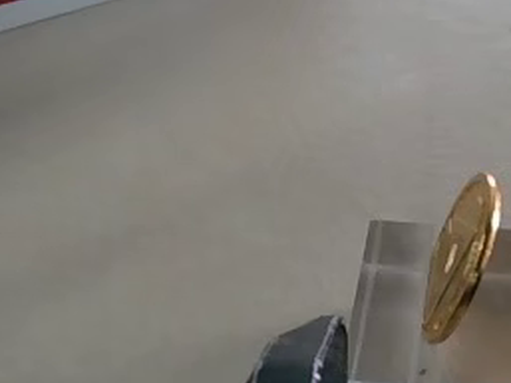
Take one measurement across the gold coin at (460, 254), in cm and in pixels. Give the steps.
True size ≈ 2.4 cm
Edges: (425, 339), (493, 177)
Size in the image = √((493 − 425)² + (339 − 177)²) = 176 px
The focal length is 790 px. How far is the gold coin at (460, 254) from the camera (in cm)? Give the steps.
Distance from the camera = focal length × true size ÷ size in the image = 790 × 2.4 ÷ 176 = 10.8 cm
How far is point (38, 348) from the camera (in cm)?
13.1
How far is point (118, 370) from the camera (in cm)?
12.7
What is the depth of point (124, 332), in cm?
13.2
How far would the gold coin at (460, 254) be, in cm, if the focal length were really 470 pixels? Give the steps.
Distance from the camera = focal length × true size ÷ size in the image = 470 × 2.4 ÷ 176 = 6.4 cm
